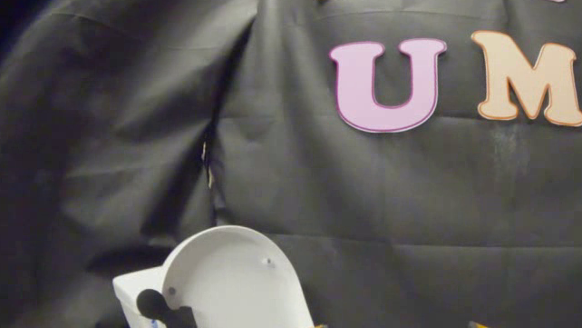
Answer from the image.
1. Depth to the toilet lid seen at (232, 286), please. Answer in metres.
0.482 metres.
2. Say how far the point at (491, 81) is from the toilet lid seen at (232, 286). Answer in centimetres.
79.6 centimetres.
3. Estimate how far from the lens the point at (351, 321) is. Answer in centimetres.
71.4 centimetres.
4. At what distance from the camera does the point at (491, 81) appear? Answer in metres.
0.616 metres.
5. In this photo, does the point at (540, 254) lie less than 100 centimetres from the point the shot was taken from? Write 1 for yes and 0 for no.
1
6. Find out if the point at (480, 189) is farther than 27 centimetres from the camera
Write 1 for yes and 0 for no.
1
